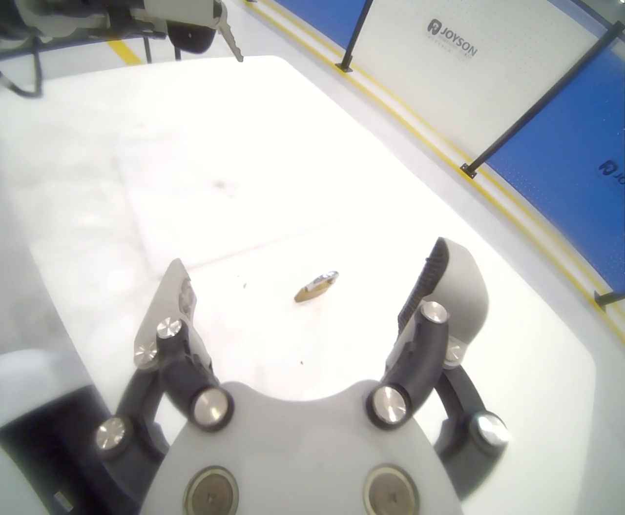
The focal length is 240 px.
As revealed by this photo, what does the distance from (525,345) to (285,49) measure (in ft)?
8.44

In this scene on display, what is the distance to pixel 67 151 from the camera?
11.30 inches

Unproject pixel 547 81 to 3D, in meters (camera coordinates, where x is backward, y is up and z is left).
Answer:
(-1.309, 1.045, -1.512)

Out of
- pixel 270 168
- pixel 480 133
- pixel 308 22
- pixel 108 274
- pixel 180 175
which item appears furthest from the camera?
pixel 308 22

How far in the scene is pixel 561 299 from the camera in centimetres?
144.9

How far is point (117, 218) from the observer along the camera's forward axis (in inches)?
10.44

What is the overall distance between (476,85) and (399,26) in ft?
2.47

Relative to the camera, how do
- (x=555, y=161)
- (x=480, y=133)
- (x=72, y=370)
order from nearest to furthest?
(x=72, y=370) < (x=555, y=161) < (x=480, y=133)

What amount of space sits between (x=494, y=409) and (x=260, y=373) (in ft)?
1.04

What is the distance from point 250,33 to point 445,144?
76.96 inches

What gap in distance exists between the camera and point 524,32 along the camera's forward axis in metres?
1.26

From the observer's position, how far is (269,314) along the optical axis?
270 mm

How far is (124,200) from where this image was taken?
278mm

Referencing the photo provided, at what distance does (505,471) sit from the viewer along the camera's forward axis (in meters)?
0.26

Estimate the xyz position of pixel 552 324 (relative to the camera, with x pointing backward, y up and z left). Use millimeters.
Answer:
(-408, -145, -463)

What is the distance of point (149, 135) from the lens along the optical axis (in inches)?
13.19

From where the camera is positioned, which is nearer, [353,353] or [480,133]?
[353,353]

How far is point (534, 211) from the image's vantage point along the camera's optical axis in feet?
5.62

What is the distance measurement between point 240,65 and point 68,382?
2.048 feet

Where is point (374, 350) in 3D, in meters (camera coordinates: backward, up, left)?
(-0.287, -0.128, -0.083)

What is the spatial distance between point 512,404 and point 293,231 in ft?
1.30

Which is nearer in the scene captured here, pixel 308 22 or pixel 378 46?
pixel 378 46

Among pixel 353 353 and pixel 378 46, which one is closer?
pixel 353 353
